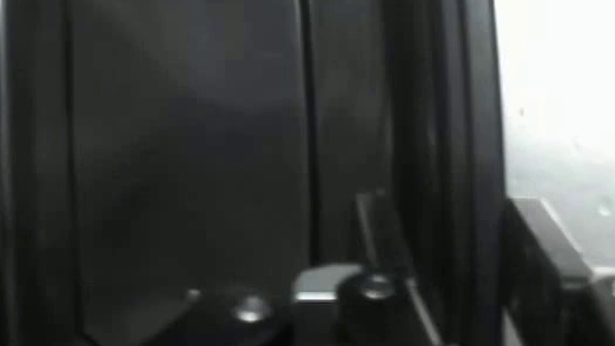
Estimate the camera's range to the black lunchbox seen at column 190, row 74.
It's 0.222 meters away.
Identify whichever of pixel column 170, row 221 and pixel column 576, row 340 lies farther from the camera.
The more distant is pixel column 170, row 221.
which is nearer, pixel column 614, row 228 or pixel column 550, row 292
It looks like pixel column 550, row 292 is nearer.
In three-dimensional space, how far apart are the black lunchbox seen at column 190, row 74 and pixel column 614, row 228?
Straight line: 0.109 meters.
